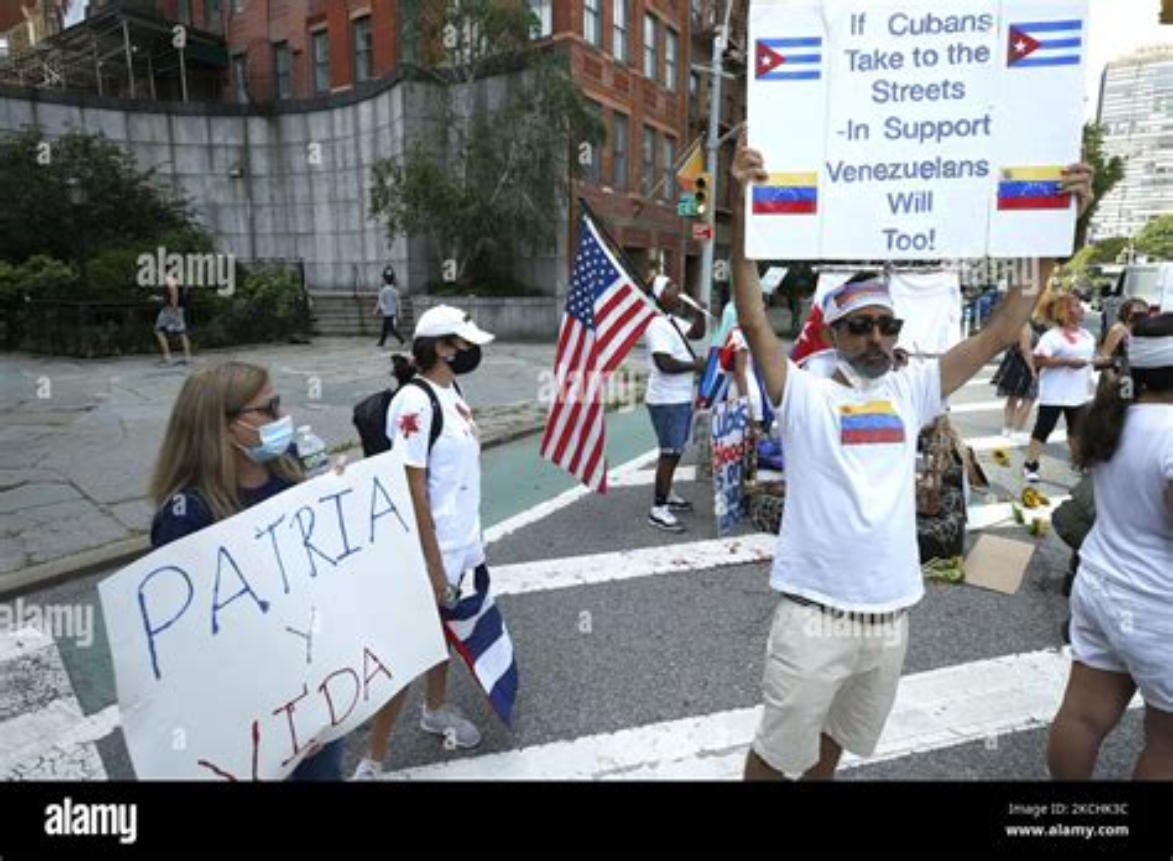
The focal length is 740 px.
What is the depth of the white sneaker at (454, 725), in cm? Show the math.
Edges: (423, 709), (473, 748)
Physical size parallel to the image plane ≈ 27.7 cm
Apparent size = sqrt((473 - 423)^2 + (748 - 709)^2) = 63 px
Distance from the camera = focal length * physical size / apparent size = 740 * 27.7 / 63 = 325.4 cm
